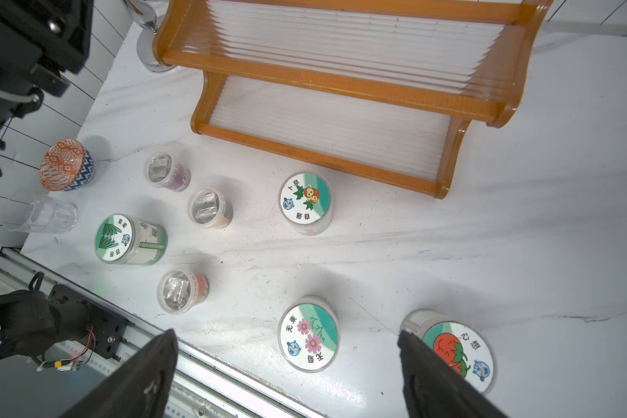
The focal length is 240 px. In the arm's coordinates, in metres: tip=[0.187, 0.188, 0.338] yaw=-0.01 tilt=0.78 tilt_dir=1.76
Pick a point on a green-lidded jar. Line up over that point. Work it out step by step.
Green-lidded jar: at (131, 240)
Spot straight below the gripper: (320, 307)
Gap right in the picture ≈ -0.315 m
Gap up in the picture ≈ 0.093 m
Picture right, in the arm's axes = (cos(yaw), sin(yaw)) = (cos(-0.01), sin(-0.01)) = (1.000, -0.010)
Picture up, in the arm's axes = (-sin(yaw), cos(yaw)) = (0.010, 1.000)
Move = gap right × picture right + gap up × picture up = -0.315 × (1.000, -0.010) + 0.093 × (0.010, 1.000) = (-0.314, 0.096) m
New position = tip + move = (0.187, 0.188) + (-0.314, 0.096) = (-0.127, 0.284) m
Distance to move = √((-0.314)² + 0.096²) = 0.328 m
Already lined up (within 0.02 m)? 0.328 ≥ 0.02, so no
